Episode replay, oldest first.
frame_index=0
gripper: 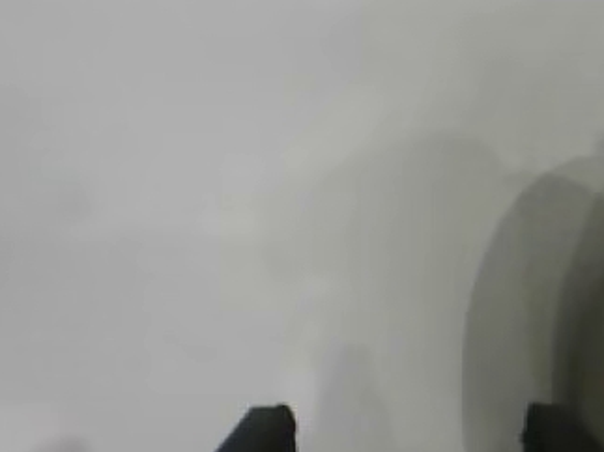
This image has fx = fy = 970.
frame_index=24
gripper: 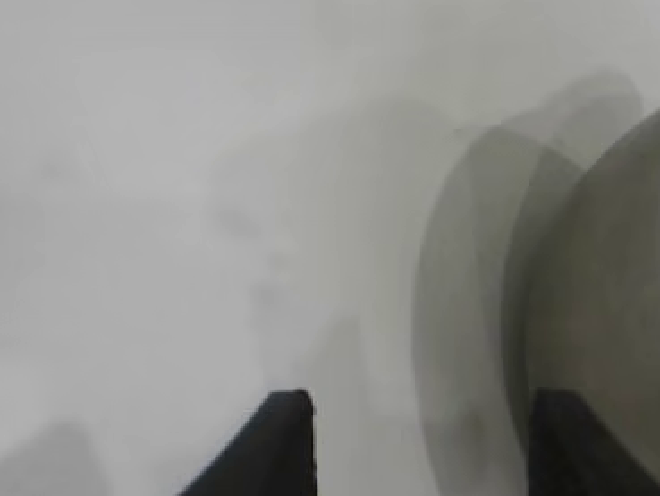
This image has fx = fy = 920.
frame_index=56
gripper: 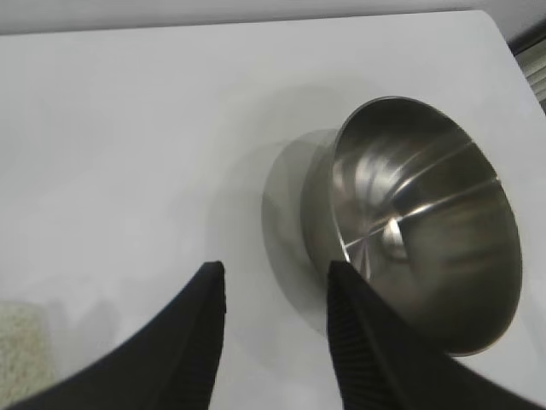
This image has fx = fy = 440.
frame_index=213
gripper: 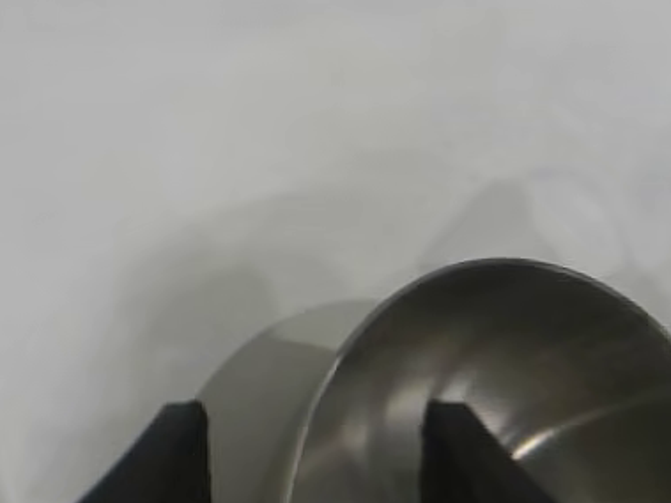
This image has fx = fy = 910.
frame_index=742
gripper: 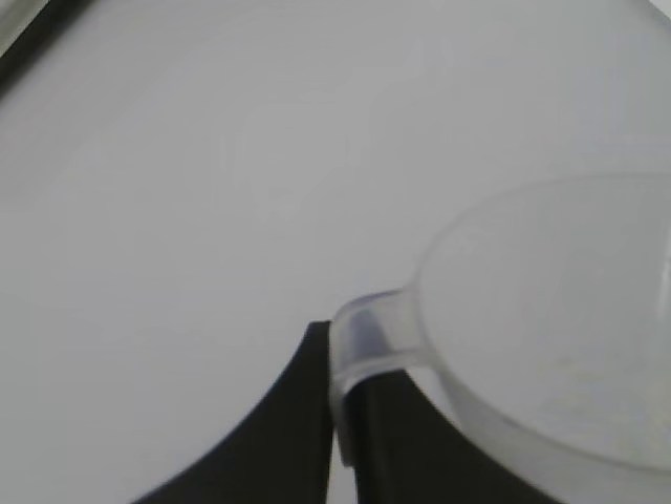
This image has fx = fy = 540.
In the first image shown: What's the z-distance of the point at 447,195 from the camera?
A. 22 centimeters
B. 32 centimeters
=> B
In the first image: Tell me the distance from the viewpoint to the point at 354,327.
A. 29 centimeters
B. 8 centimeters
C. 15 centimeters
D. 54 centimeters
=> A
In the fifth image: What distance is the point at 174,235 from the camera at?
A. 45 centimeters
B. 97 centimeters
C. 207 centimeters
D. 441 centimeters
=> A
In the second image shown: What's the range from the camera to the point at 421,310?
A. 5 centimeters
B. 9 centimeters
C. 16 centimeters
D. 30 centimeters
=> D
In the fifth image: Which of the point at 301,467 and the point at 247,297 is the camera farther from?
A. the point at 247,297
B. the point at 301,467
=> A
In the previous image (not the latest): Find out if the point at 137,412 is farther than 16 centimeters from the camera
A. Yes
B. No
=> A
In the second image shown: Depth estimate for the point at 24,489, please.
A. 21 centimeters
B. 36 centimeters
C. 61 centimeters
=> A
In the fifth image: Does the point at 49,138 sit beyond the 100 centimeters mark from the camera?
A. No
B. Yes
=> A
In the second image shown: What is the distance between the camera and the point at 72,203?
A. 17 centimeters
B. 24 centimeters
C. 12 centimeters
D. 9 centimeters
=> B
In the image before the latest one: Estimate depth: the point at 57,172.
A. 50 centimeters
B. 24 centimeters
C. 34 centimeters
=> C
